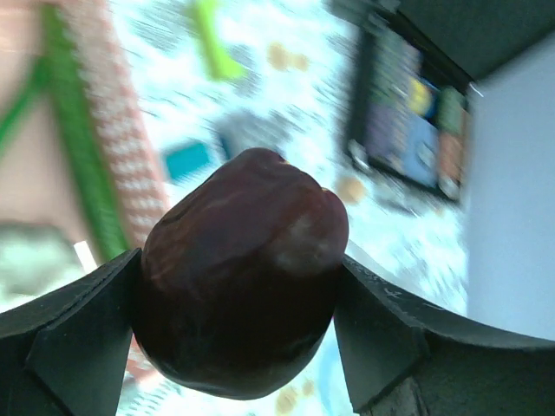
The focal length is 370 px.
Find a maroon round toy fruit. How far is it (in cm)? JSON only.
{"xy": [236, 286], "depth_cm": 10.5}
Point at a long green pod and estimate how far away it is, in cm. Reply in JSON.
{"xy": [88, 166], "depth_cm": 27.9}
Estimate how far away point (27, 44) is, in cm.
28.0
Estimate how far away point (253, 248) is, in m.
0.10
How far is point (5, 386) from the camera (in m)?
0.06
